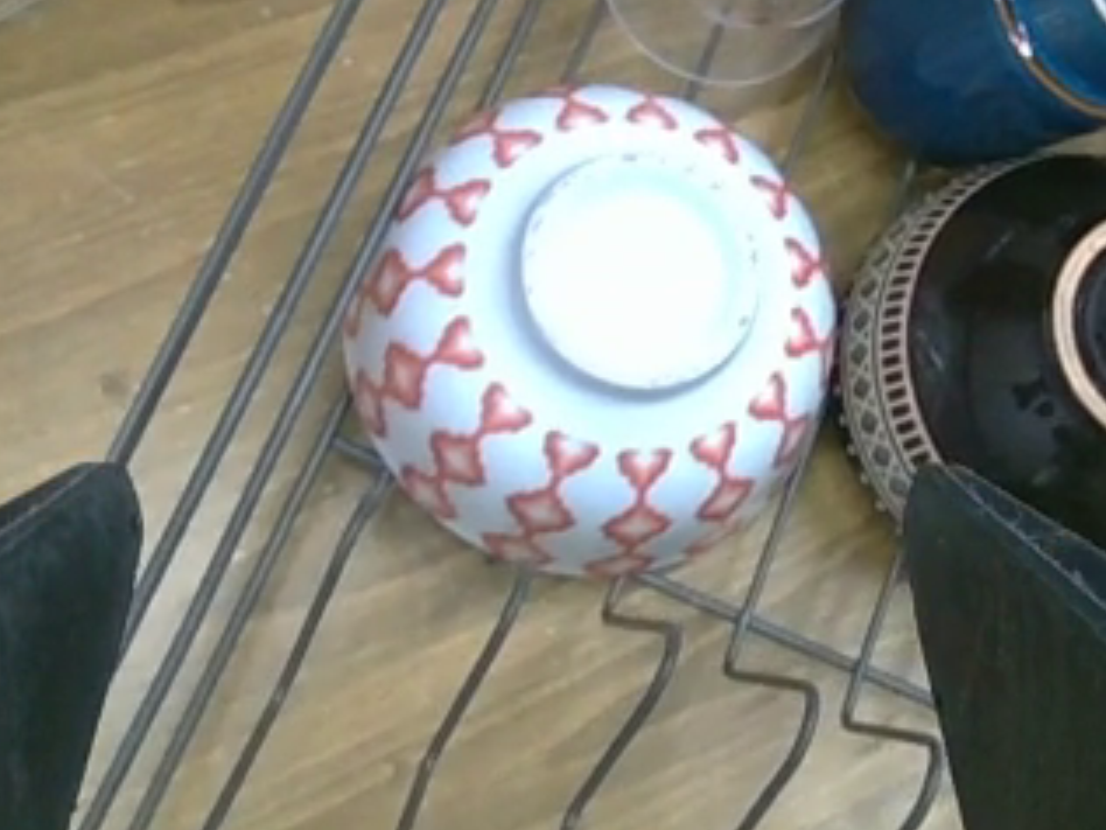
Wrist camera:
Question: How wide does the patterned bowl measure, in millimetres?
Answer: My estimate is 101 mm.

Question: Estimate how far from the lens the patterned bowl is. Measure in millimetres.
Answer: Somewhere near 271 mm.

